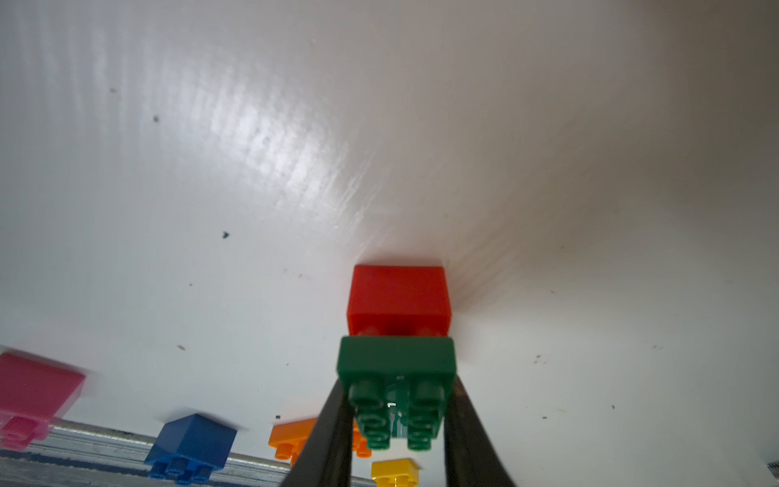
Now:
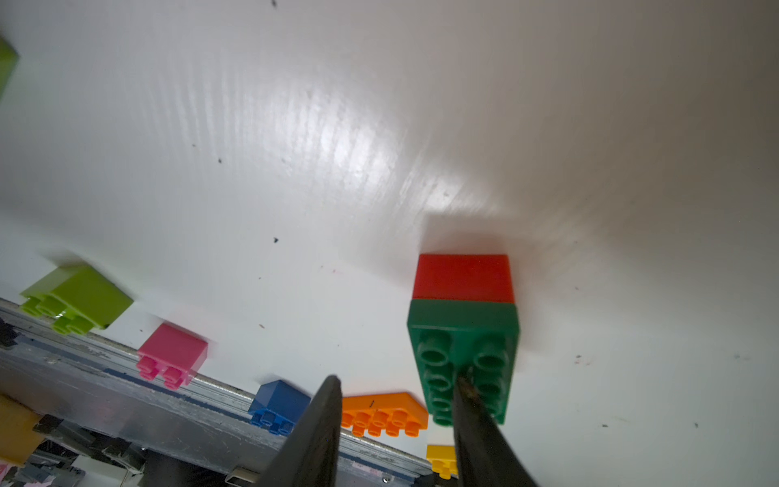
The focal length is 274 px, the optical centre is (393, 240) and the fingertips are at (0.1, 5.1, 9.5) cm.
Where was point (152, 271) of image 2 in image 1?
[10, 281]
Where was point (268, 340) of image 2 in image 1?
[187, 364]
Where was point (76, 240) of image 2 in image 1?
out of view
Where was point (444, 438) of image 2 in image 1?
[391, 454]
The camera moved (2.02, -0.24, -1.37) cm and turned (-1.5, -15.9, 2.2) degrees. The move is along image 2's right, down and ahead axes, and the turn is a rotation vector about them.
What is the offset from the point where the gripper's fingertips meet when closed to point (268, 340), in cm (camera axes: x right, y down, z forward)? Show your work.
Same point in image 1: (187, 364)
Lens distortion: small
Corrected for the turn = (187, 364) rotated by (1.5, 15.9, -2.2) degrees = (293, 344)
Disparity in x = 293 − 268 = 25 px
Pixels from centre = 293 − 393 = -100 px
Depth = (focal length × move right − pixels from centre × move ahead) / disparity = (274 × 2.02 − (-100) × (-1.37)) / 25 = (553.48 − 137) / 25 = 416.48 / 25 = 16.7 cm
Right of the camera ≈ -7.6 cm
Down from the camera ≈ 5.7 cm
Offset = (right, down, depth) − fingertips = (-7.6, 5.7, 16.7) − (0.1, 5.1, 9.5) = (-7.7, 0.6, 7.2) cm
Between the fingers? no
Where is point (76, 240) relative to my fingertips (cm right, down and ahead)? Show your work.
Same point in image 1: out of view, so can't triangulate
Depth ≈ 13.5 cm
Right of the camera = (x − centre x) × depth / focal length = (76 − 393) × 13.5 / 274 = -15.6 cm
Down from the camera = (y − centre y) × depth / focal length = (240 − 240) × 13.5 / 274 = 0.0 cm
Offset = (right, down, depth) − fingertips = (-15.6, 0.0, 13.5) − (0.1, 5.1, 9.5) = (-15.7, -5.1, 4.0) cm
Between the fingers? no
